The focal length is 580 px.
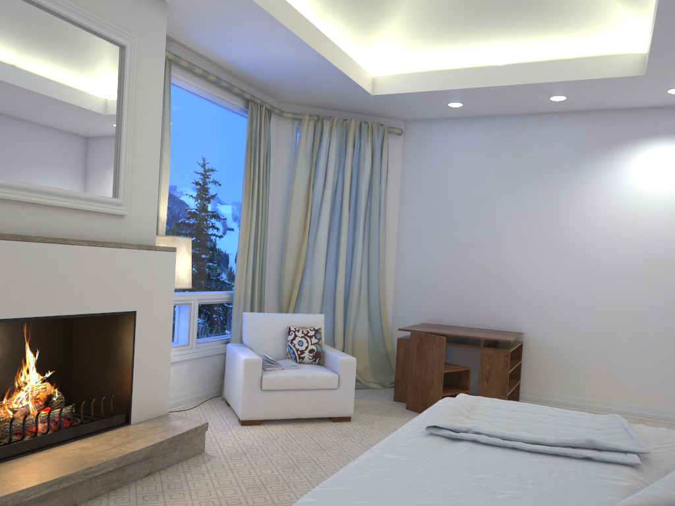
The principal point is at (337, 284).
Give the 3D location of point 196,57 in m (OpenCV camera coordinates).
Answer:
(-1.00, -1.60, 4.12)

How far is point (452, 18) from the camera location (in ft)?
14.0

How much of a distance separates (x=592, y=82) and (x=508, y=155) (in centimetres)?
108

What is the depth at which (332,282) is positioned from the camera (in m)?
5.32

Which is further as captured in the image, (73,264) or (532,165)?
(532,165)

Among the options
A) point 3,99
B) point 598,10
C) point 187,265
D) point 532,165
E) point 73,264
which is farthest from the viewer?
point 532,165

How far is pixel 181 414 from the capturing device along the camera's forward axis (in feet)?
13.1

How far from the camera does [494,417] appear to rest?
7.24 ft

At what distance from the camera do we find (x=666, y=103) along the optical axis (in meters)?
4.56

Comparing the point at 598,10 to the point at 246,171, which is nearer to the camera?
the point at 598,10

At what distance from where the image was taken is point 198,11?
3369 millimetres

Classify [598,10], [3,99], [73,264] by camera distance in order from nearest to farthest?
1. [3,99]
2. [73,264]
3. [598,10]

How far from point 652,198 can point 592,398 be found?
66.8 inches

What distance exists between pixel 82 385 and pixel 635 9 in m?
4.11

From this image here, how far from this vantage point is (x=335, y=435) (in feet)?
12.2

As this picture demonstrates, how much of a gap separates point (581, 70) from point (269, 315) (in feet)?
9.32

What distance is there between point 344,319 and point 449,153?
5.95 feet

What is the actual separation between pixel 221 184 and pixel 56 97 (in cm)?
197

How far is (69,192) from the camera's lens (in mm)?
2737

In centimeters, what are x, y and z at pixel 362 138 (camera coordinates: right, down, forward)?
(23, -133, 531)

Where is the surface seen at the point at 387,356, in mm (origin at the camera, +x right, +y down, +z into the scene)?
(474, 675, 5485)

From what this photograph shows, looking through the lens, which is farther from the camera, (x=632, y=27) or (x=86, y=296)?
(x=632, y=27)

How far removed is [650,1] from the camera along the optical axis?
3.55 metres
